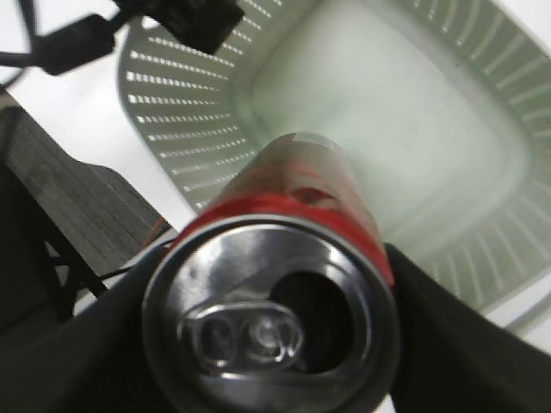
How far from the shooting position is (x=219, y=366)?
3.51 inches

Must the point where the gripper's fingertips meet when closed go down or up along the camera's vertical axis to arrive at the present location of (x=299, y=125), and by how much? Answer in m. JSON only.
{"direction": "up", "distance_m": 0.078}

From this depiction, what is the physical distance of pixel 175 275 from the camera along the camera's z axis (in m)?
0.088

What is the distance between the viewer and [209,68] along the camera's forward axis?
0.303 meters

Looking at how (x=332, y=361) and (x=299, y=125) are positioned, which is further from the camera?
(x=299, y=125)

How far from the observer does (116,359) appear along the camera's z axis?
0.250 ft

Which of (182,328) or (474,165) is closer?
(182,328)

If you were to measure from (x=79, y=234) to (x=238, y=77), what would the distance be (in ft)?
4.327

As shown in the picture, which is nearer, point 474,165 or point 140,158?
point 474,165

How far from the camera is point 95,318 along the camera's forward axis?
0.081 meters

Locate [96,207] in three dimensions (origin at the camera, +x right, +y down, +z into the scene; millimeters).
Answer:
(-604, 57, 1422)

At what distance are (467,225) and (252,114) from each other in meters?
0.185

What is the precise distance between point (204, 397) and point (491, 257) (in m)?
0.276

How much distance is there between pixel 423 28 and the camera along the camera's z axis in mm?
302

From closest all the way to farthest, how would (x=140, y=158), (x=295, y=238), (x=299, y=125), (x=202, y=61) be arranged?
(x=295, y=238)
(x=202, y=61)
(x=299, y=125)
(x=140, y=158)

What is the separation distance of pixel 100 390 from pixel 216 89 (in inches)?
10.78

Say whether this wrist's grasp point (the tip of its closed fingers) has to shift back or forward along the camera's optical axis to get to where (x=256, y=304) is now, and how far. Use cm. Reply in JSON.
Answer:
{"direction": "back", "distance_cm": 3.5}

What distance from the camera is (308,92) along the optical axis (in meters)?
0.336

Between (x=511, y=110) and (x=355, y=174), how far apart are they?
0.114 metres

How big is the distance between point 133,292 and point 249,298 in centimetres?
2.6

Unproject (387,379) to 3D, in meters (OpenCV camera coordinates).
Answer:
(0.022, 0.038, 0.086)

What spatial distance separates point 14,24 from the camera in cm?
41.8

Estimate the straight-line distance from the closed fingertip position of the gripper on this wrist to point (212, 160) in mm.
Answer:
205

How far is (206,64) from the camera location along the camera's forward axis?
0.298 metres

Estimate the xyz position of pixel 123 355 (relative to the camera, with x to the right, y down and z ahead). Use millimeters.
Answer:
(-29, 31, 80)

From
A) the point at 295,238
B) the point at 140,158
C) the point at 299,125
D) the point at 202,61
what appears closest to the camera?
the point at 295,238

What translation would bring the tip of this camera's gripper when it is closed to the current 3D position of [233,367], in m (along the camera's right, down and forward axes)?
(-0.008, 0.012, -0.032)
